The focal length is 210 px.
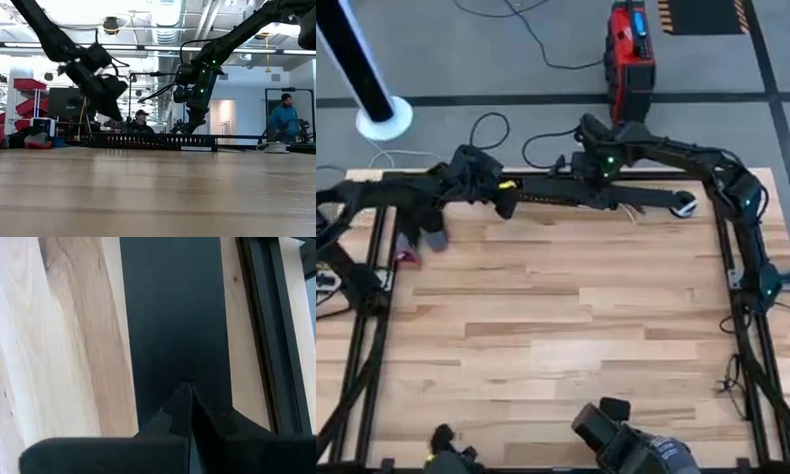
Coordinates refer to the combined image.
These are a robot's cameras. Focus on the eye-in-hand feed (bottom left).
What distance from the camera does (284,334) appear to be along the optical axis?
137 mm

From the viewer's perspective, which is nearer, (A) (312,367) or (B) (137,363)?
(B) (137,363)

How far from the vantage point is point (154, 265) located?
0.380 feet

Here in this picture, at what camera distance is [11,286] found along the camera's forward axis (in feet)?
0.51

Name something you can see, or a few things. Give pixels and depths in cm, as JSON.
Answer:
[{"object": "flat black strip", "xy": [173, 323], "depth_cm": 11.7}]

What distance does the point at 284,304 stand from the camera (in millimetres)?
134

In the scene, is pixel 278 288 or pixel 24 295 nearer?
pixel 278 288

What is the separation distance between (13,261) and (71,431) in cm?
12.5

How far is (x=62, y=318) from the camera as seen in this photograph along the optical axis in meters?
0.15

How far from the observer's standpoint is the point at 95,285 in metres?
0.15

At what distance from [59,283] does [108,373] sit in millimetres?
71

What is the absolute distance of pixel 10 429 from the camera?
16.0 cm

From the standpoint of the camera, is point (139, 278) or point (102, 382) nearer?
point (139, 278)

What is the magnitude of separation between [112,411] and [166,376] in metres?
0.06

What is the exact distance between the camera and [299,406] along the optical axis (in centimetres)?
13.8

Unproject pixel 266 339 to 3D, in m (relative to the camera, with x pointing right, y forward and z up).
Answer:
(0.073, 0.138, 0.011)

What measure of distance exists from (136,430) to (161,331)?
7.8cm

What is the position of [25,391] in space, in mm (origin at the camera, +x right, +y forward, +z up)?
(-94, 158, -26)
